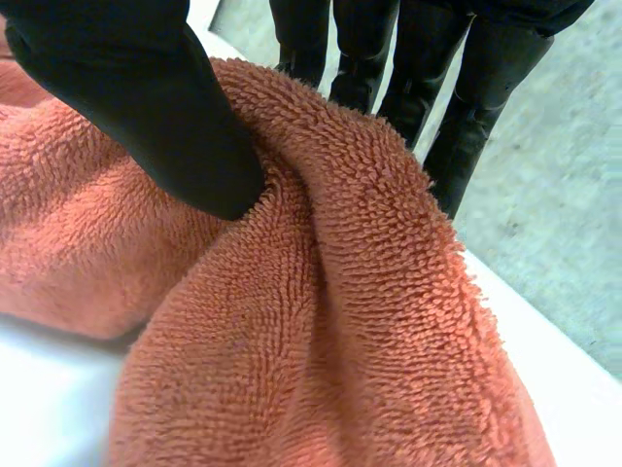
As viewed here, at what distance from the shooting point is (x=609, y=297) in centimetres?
52.4

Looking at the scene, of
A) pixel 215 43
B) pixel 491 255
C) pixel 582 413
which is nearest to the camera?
pixel 582 413

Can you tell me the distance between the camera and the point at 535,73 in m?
0.544

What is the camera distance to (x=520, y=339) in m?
0.498

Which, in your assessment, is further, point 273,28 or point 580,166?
point 273,28

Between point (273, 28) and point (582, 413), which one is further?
point (273, 28)

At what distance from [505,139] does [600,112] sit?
0.381ft

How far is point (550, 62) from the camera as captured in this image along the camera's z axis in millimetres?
533

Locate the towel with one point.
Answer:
[330,321]

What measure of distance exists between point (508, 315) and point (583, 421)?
0.145m

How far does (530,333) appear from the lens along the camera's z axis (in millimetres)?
519

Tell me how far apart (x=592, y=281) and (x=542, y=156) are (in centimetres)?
19.0

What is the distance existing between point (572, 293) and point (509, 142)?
0.238 m

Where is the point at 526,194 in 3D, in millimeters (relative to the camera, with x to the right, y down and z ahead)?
(327, -54, 568)

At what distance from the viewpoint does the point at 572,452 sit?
38.1 cm

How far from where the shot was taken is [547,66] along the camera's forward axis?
535mm

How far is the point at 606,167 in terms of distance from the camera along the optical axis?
0.509 m

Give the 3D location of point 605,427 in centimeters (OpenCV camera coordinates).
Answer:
(34.5, 22.8, 43.9)
